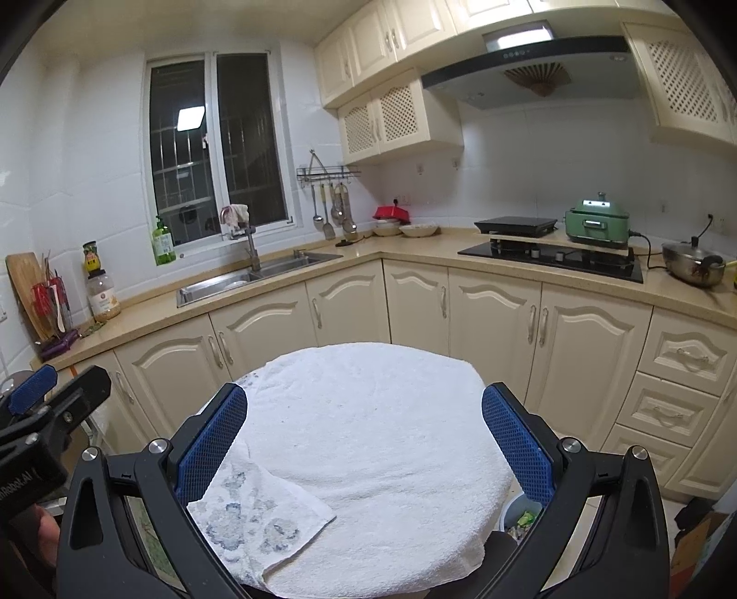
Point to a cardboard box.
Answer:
(696, 549)

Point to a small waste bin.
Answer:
(521, 518)

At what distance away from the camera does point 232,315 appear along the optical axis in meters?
1.017

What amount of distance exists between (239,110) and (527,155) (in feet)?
5.523

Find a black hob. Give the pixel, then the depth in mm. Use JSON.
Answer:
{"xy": [553, 258], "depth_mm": 851}

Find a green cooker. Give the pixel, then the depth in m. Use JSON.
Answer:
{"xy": [596, 224], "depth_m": 0.633}

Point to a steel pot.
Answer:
[693, 267]

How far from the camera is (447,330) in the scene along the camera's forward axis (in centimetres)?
121.5

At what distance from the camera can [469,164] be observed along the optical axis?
1402 millimetres

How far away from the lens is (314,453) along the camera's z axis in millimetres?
381

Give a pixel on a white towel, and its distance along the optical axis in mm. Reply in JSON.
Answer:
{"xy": [368, 424], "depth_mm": 432}

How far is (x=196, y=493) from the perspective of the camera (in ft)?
0.198

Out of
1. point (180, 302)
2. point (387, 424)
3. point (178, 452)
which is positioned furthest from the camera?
point (180, 302)

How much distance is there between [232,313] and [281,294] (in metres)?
0.215

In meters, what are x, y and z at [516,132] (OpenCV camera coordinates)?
(0.786, -0.856, 1.095)

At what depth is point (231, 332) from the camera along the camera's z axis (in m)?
1.025

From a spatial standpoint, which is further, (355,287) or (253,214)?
(253,214)

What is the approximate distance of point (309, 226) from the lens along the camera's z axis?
69.92 inches

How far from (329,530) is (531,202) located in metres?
1.512

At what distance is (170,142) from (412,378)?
5.709ft

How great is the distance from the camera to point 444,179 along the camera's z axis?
61.98 inches

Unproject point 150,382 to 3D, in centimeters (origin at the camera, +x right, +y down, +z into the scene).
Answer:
(-81.0, 30.7, 84.1)

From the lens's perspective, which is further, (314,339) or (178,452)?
(314,339)
